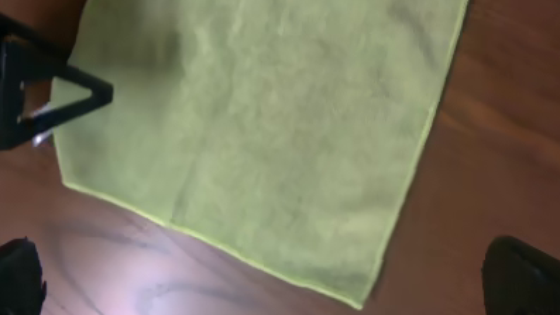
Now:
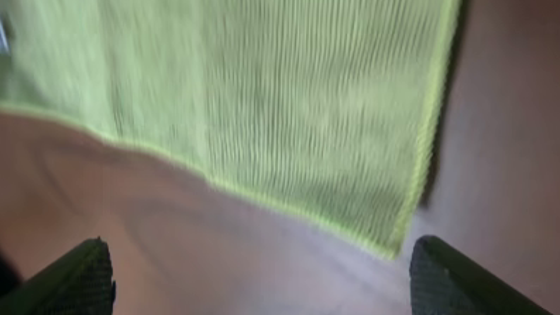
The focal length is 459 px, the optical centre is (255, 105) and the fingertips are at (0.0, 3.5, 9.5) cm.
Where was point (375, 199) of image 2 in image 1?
[352, 279]
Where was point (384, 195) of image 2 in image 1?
[357, 277]
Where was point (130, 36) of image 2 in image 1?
[211, 159]
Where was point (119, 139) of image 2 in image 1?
[167, 224]
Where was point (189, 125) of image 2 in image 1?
[236, 223]
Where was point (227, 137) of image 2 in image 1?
[267, 234]
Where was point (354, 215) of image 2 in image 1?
[340, 286]
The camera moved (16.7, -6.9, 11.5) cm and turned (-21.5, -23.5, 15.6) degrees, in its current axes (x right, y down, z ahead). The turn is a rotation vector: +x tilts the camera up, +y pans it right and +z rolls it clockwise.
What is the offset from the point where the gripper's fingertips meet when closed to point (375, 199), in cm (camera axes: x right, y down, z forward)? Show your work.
Same point in image 1: (352, 279)
Lens distortion: small
Corrected for the turn = (352, 279) rotated by (21.5, 23.5, -15.6) degrees = (596, 50)
Disparity in x = 596 - 375 = 221 px
Pixels from centre = 596 - 255 = 341 px
Depth = (focal length * move right - pixels from centre * move ahead) / disparity = (459 * 16.7 - 341 * 11.5) / 221 = (7665.3 - 3921.5) / 221 = 3743.8 / 221 = 16.9 cm
Right of the camera = (x - centre x) * depth / focal length = (375 - 255) * 16.9 / 459 = 4.4 cm
Down from the camera = (y - centre y) * depth / focal length = (199 - 105) * 16.9 / 459 = 3.5 cm
From the fingertips = (right, down, depth) - fingertips = (4.4, 3.5, 16.9) - (0.0, 3.5, 9.5) = (4.4, 0.0, 7.4) cm
Between the fingers? no
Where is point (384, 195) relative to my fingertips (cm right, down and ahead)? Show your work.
Same point in image 1: (357, 277)
Lens distortion: small
Corrected for the turn = (357, 277) rotated by (21.5, 23.5, -15.6) degrees = (602, 47)
Disparity in x = 602 - 384 = 218 px
Pixels from centre = 602 - 255 = 347 px
Depth = (focal length * move right - pixels from centre * move ahead) / disparity = (459 * 16.7 - 347 * 11.5) / 218 = (7665.3 - 3990.5) / 218 = 3674.8 / 218 = 16.9 cm
Right of the camera = (x - centre x) * depth / focal length = (384 - 255) * 16.9 / 459 = 4.7 cm
Down from the camera = (y - centre y) * depth / focal length = (195 - 105) * 16.9 / 459 = 3.3 cm
From the fingertips = (right, down, depth) - fingertips = (4.7, 3.3, 16.9) - (0.0, 3.5, 9.5) = (4.7, -0.2, 7.4) cm
Between the fingers? no
